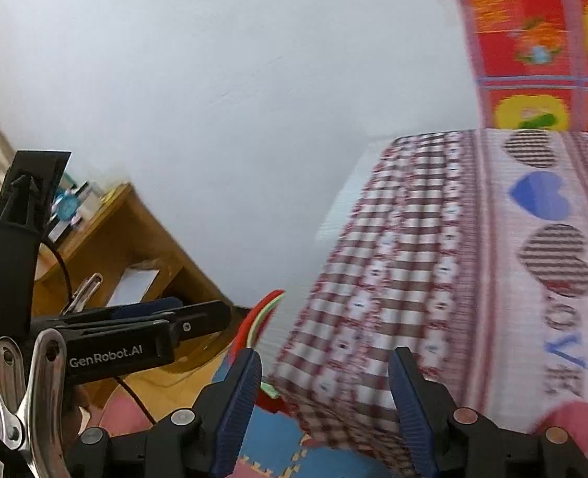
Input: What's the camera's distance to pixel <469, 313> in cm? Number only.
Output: 21.9
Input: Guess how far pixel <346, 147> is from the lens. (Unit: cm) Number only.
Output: 53.6
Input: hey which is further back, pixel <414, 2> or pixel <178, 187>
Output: pixel <178, 187>
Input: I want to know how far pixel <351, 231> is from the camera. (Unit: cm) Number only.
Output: 35.4
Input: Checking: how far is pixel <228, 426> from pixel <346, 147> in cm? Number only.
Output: 51.6
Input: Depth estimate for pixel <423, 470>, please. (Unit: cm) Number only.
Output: 6.2
